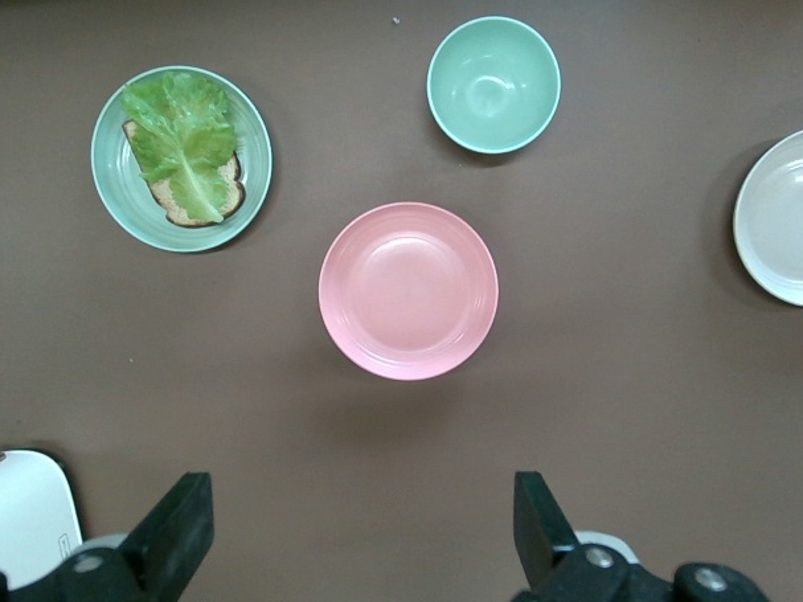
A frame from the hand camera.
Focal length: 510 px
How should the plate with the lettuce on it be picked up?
Grip it by the rim and keep it level so the food doesn't slide off.
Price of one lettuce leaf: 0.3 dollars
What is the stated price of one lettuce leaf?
0.3 dollars
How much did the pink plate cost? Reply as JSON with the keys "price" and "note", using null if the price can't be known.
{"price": null, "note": "The photo doesn't show what the plate cost."}
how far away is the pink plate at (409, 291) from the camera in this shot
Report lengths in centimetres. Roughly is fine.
About 58cm from the camera.
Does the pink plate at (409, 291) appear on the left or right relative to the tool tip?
Right!
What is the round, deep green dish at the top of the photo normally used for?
Holding food such as soup or cereal
